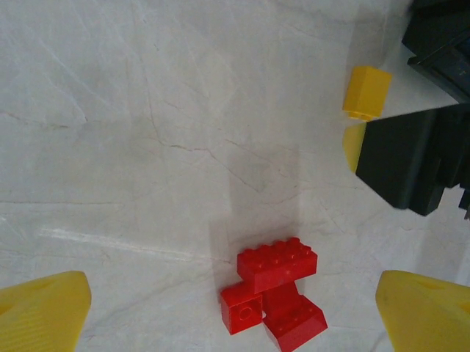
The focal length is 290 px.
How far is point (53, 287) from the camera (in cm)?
7.7
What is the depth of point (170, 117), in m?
0.20
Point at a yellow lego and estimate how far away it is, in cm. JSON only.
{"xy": [368, 88], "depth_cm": 24.3}
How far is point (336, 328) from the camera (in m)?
0.35
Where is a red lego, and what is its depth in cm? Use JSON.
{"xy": [268, 267], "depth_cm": 23.4}
